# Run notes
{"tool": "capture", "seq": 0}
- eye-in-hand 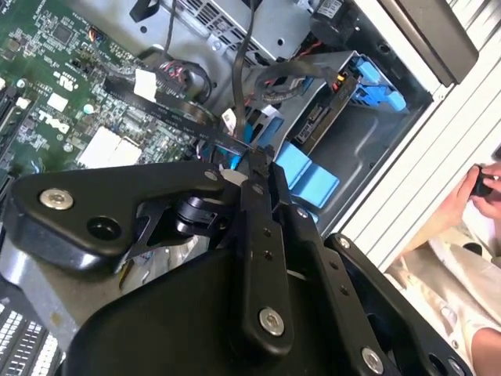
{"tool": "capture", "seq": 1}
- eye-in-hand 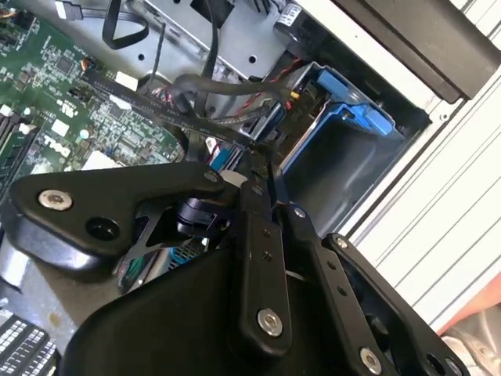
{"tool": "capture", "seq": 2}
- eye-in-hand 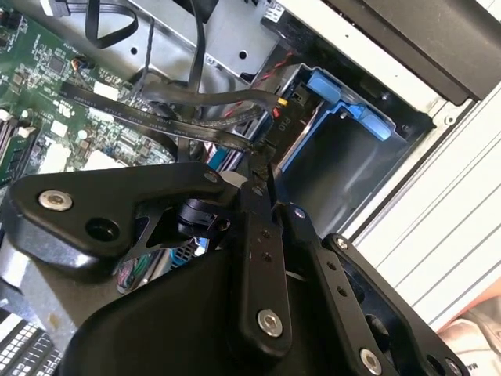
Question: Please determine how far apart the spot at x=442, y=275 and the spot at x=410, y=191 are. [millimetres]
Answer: The distance is about 127mm.

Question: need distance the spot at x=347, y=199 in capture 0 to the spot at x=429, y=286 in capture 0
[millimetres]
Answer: Around 571mm.

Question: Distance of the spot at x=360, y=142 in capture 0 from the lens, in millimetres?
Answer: Looks like 259mm.

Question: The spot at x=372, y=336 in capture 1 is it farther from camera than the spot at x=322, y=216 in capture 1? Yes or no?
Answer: no

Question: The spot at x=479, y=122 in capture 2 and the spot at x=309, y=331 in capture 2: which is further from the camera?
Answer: The spot at x=479, y=122 in capture 2 is further away.

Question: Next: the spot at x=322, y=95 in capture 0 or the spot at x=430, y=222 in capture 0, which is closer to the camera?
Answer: The spot at x=322, y=95 in capture 0, by the look of it.

